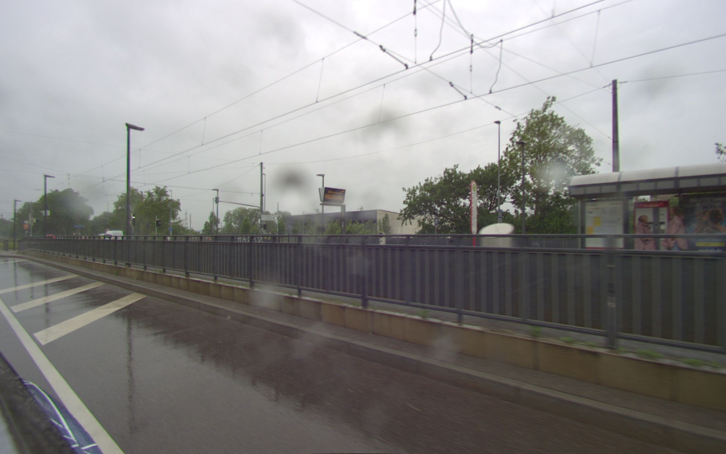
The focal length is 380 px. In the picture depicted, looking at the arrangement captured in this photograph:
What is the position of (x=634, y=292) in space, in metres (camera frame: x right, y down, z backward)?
(2.28, 0.54, -3.11)

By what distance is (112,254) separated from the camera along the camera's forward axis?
13083mm

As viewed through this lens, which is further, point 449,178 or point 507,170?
point 449,178

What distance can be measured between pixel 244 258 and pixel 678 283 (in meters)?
6.31

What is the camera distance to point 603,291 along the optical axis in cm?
321

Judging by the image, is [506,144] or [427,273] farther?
[506,144]

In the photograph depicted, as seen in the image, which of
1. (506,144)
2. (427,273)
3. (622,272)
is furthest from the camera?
(506,144)

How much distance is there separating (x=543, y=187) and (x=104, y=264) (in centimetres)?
2703

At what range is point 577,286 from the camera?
134 inches

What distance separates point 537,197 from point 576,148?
19.3 feet

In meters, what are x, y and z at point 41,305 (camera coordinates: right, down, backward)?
(-6.72, 1.64, -8.03)

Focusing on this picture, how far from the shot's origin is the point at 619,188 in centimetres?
1162

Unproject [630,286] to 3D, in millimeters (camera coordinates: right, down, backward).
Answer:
(2275, 488, -3136)

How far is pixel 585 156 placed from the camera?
88.0 ft

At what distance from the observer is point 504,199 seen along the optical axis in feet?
116

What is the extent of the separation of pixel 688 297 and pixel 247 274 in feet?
20.6

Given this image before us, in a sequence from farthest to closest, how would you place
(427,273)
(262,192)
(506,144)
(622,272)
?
1. (262,192)
2. (506,144)
3. (427,273)
4. (622,272)

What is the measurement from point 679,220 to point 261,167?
165 ft

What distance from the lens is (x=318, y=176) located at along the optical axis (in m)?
23.0

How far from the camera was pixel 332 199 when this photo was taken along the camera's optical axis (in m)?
21.1

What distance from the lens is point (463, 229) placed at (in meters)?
36.5

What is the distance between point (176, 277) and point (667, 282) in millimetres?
9230

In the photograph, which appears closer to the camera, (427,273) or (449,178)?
(427,273)
